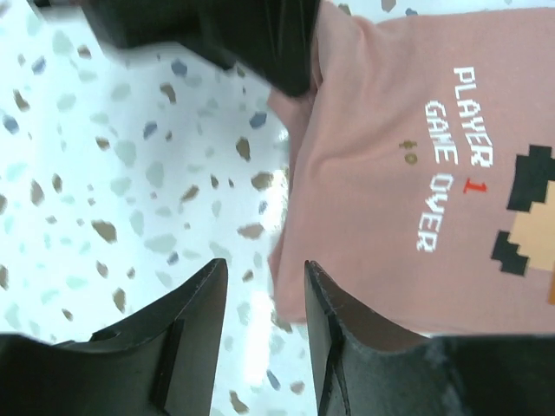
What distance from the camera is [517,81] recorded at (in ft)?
0.71

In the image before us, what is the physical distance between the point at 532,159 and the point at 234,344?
0.791ft

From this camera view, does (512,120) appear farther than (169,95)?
No

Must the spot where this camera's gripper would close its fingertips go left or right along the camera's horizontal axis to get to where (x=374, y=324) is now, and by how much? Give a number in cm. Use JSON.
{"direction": "right", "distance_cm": 3.0}

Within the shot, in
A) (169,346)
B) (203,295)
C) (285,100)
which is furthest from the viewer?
(285,100)

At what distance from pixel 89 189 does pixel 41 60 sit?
0.12 meters

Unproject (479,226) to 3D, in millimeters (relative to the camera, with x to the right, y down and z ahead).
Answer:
(124, 10, 213)

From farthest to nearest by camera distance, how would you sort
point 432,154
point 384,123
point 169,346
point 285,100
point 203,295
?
1. point 285,100
2. point 384,123
3. point 432,154
4. point 203,295
5. point 169,346

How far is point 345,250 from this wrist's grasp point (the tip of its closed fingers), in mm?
95

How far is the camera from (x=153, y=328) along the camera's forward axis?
0.08 m

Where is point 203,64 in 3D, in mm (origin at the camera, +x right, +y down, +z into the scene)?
(-66, -122, 279)

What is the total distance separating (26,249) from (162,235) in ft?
0.40

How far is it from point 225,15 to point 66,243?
0.24 meters

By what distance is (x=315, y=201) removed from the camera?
8.75 inches

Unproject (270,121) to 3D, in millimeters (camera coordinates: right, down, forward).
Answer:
(-10, -72, 272)

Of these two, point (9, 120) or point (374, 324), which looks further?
point (9, 120)

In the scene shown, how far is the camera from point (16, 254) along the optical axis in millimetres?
286

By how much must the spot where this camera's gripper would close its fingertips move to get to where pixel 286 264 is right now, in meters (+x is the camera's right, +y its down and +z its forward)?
(0.011, 0.013, 0.090)

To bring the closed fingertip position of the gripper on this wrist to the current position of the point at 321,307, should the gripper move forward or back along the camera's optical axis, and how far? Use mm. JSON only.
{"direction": "back", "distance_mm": 55}

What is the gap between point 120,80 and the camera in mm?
285

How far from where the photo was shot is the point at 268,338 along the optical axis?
264 mm

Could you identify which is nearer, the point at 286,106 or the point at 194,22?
the point at 194,22

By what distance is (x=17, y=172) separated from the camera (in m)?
0.29

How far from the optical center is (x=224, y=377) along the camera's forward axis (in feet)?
0.87

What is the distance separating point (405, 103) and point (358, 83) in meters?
0.04

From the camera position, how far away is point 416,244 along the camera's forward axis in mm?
225

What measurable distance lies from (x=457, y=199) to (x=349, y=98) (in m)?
0.10
